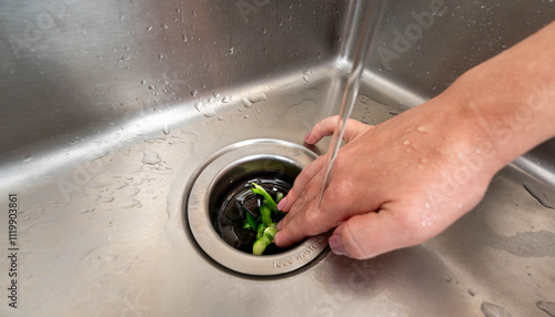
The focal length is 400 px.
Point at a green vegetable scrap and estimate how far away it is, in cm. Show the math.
Position in the image: (263, 221)
Endpoints: (260, 254), (265, 191)
Apparent size = sqrt((265 - 260)^2 + (254 - 191)^2) = 63 px
True size ≈ 4.7 cm
Depth = focal length * true size / apparent size = 400 * 4.7 / 63 = 29.8 cm
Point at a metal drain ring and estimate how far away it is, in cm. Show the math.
Position in the image: (226, 173)
Endpoints: (238, 143), (258, 275)
Apparent size = sqrt((258 - 238)^2 + (275 - 143)^2) = 134 px
True size ≈ 9.6 cm
Depth = focal length * true size / apparent size = 400 * 9.6 / 134 = 28.7 cm
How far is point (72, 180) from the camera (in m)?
0.29
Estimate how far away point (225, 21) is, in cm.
30.7
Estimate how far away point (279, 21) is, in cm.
32.9
